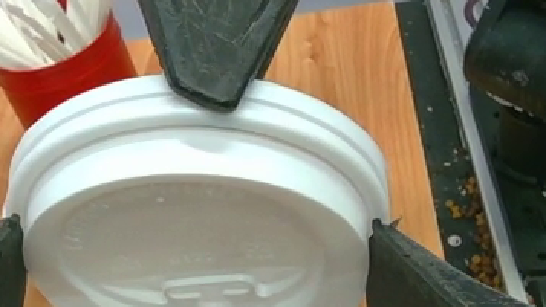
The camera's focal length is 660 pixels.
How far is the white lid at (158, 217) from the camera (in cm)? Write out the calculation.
Actual span ≈ 7.6 cm
Edges: (6, 211), (370, 227)
Span in the image = √((370 - 6)² + (227 - 211)²) = 364 px
Depth = focal length × actual span / span in the image = 660 × 7.6 / 364 = 13.8 cm
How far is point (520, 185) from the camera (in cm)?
47.8
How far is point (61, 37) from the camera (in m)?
0.518
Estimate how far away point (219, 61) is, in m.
0.118
